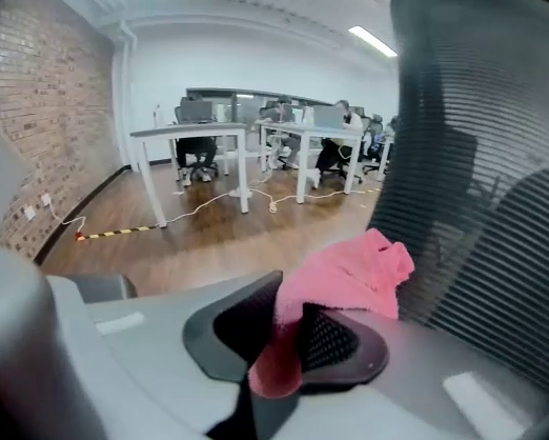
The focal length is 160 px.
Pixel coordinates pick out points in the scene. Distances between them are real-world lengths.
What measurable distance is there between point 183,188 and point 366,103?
4.465 meters

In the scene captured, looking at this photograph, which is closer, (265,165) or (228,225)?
(228,225)

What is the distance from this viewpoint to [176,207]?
1.429 meters

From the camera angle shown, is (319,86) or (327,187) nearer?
(327,187)

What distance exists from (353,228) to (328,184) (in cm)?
96.4

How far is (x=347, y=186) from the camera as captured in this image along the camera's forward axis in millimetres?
1733

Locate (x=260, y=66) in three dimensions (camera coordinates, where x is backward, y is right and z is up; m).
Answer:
(-2.196, -0.346, 2.862)

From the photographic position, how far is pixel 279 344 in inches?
3.77

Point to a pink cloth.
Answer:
(346,275)

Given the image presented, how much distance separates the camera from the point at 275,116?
2025 mm

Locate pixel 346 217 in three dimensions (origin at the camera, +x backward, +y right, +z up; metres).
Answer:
(-1.381, 0.664, 0.013)

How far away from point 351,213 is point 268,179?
1186 mm

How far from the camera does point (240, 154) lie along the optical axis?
43.51 inches

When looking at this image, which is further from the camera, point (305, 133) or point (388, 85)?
point (388, 85)

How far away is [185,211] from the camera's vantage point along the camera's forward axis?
4.599 ft

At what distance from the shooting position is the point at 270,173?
2.355 meters

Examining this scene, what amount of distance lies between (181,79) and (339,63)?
3448 mm

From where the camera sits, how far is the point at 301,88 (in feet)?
8.796
